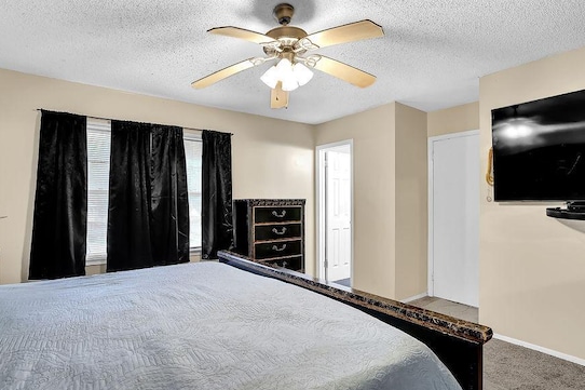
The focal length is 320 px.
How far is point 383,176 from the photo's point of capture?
164 inches

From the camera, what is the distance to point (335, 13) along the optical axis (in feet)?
6.95

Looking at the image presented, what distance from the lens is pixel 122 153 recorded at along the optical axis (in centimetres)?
336

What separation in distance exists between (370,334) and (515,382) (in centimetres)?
193

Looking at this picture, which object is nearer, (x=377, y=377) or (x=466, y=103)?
(x=377, y=377)

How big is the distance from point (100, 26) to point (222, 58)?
2.95ft

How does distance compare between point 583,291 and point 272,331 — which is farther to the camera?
point 583,291

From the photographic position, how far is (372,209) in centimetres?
430

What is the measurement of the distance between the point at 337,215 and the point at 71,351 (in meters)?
4.56

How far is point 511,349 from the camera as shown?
9.56ft

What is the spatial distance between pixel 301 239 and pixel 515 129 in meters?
2.56

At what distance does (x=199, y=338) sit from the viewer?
46.0 inches

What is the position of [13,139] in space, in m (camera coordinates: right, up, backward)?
(-2.55, 0.50, -2.82)

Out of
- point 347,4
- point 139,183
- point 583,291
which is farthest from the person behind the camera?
point 139,183

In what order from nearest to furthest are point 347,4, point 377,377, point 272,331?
point 377,377 < point 272,331 < point 347,4

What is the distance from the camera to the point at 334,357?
1.06m

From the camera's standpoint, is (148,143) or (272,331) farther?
(148,143)

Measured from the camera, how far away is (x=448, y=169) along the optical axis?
14.1 ft

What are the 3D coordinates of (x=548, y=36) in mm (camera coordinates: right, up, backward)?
(1870, 1160, -2524)

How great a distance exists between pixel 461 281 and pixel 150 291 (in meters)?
3.82

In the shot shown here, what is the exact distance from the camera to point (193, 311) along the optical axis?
4.79 ft

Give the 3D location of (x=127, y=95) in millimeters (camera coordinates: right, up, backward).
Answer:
(-1809, 1085, -3471)

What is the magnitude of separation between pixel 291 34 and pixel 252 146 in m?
2.64
